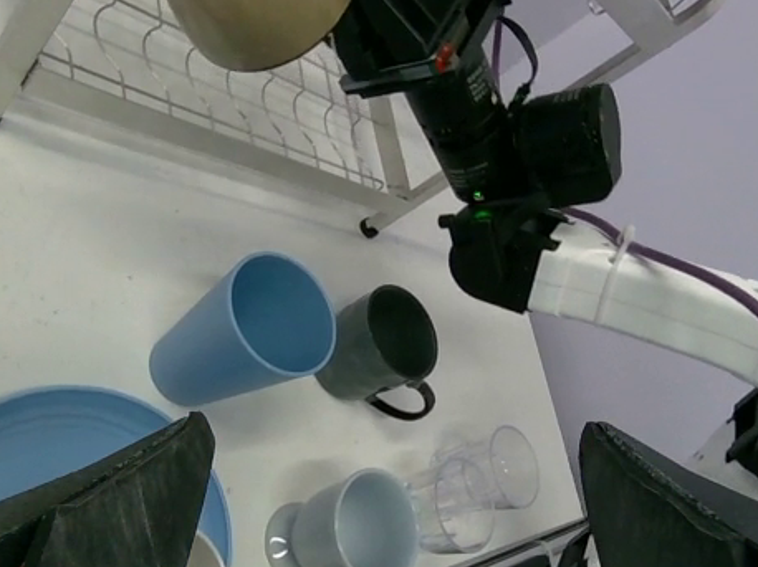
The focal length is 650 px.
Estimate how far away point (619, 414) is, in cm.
92.0
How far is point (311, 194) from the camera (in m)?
0.681
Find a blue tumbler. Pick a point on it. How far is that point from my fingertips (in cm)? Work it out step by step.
Where the fingertips would meet: pixel (393, 432), depth: about 14.9 cm
Blue tumbler: pixel (262, 329), depth: about 49.0 cm
Ahead = object depth - fingertip depth = 49.0 - 14.9 = 34.1 cm
Right of the fingertips: about -11.3 cm
Down from the fingertips: about -3.7 cm
Distance = sqrt(ahead^2 + right^2 + down^2) = sqrt(34.1^2 + (-11.3)^2 + (-3.7)^2) = 36.1 cm
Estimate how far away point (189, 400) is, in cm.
47.9
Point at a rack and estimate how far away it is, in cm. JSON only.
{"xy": [93, 43], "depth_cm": 53.2}
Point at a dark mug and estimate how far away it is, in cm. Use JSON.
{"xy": [386, 334], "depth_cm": 59.1}
